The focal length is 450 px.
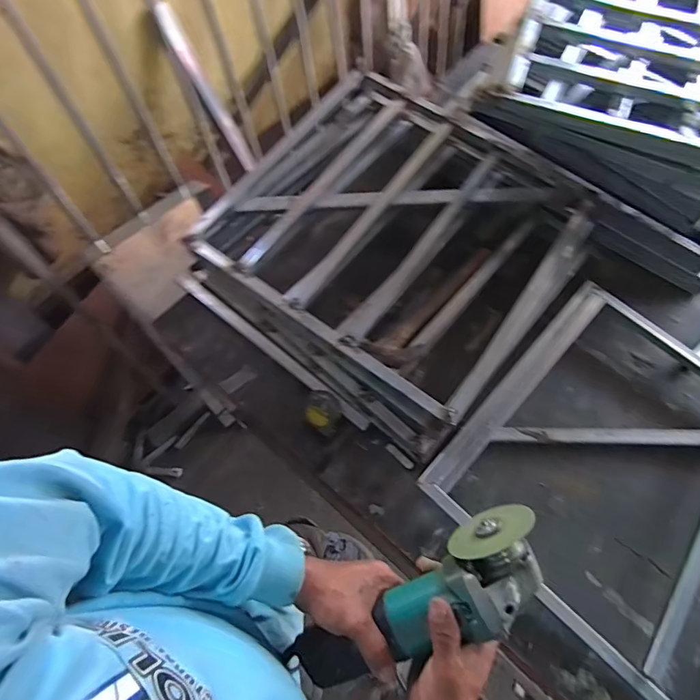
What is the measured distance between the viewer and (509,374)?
761 millimetres

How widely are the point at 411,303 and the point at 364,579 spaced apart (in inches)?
20.57

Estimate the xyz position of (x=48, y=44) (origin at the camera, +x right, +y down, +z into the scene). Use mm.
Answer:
(-570, -578, 851)

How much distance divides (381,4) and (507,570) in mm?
1415

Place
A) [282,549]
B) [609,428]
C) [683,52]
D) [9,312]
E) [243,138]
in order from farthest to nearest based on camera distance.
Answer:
[243,138]
[9,312]
[683,52]
[609,428]
[282,549]

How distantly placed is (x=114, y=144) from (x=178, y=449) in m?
0.852

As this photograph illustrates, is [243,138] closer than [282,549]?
No

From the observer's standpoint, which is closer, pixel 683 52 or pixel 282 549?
pixel 282 549

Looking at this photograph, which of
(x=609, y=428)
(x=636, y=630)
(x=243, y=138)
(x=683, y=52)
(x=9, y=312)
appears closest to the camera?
(x=636, y=630)

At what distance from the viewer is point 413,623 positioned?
0.433 metres

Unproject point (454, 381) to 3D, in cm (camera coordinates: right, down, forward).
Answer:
(17.9, 5.5, 77.6)

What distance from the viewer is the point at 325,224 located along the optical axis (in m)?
0.923

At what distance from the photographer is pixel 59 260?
3.616ft

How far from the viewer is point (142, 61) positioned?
0.987 m

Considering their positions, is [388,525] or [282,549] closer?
[282,549]

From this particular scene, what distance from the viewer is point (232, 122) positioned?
3.719ft

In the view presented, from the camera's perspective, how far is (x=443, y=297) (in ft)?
2.626

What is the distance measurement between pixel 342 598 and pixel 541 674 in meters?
0.384

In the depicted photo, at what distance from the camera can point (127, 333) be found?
1.285 metres

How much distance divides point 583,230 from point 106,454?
1.290 m

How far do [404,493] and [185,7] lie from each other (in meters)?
1.064

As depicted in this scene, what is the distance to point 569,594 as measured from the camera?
652 mm

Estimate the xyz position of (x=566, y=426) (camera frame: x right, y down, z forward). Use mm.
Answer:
(359, 127, 747)
